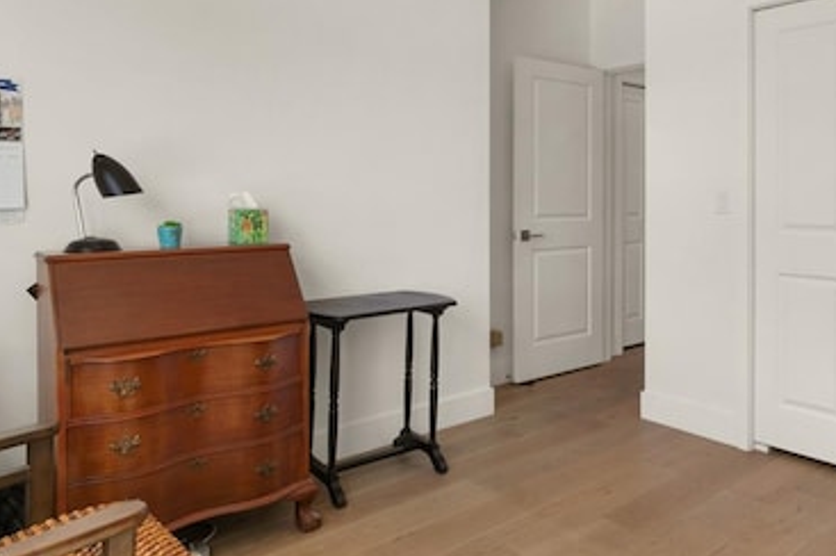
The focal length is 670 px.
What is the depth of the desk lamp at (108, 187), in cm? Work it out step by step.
Endpoints: (110, 156), (71, 254)
Real size ≈ 35.2 cm
Size in the image = √((110 - 71)² + (254 - 156)²) = 105 px
Depth = focal length × real size / size in the image = 670 × 35.2 / 105 = 224.6 cm
